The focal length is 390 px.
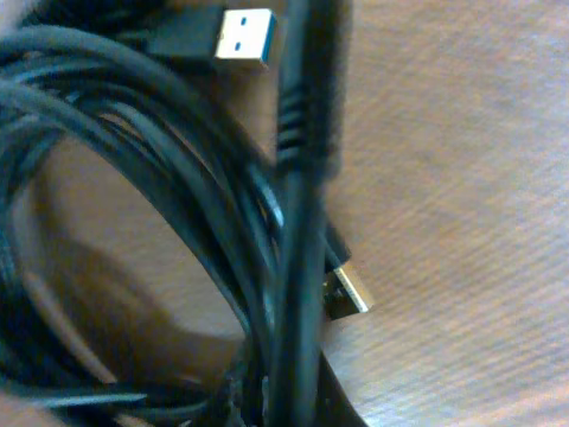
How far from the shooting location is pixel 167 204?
0.093m

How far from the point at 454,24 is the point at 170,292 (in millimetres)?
109

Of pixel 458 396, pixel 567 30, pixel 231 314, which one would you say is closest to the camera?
pixel 567 30

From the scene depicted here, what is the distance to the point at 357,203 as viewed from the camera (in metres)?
0.097

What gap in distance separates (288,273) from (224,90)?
5.1 cm

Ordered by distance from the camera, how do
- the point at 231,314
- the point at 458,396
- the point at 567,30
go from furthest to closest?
the point at 231,314 → the point at 458,396 → the point at 567,30

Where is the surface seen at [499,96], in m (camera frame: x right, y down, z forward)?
(0.045, -0.024, 0.080)

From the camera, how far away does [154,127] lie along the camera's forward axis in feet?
0.305

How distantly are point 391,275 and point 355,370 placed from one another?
0.100ft

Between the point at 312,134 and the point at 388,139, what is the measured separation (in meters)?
0.020

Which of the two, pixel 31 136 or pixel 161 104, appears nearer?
pixel 161 104

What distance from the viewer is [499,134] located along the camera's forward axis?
0.081m

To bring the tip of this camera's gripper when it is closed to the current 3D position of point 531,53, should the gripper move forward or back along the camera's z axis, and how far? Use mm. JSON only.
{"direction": "back", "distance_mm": 19}

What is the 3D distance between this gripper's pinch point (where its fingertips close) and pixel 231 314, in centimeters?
2.8

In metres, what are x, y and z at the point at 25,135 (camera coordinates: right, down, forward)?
(-0.078, -0.023, 0.115)

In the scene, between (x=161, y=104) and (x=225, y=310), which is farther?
(x=225, y=310)

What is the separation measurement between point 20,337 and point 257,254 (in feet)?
0.323

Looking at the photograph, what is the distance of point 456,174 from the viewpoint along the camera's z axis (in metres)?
0.086

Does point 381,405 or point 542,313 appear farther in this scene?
point 381,405

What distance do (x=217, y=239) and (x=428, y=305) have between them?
0.054 meters

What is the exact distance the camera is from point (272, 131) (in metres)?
0.099

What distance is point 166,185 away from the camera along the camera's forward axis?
0.093m

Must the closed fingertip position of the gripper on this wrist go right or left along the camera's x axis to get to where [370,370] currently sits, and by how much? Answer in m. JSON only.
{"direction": "right", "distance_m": 0.024}

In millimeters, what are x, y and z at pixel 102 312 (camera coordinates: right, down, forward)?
(-67, 36, 141)

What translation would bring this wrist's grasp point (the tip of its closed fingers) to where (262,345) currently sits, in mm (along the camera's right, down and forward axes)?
(-5, -5, -8)

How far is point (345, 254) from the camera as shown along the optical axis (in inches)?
3.84

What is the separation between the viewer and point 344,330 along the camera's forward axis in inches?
4.15
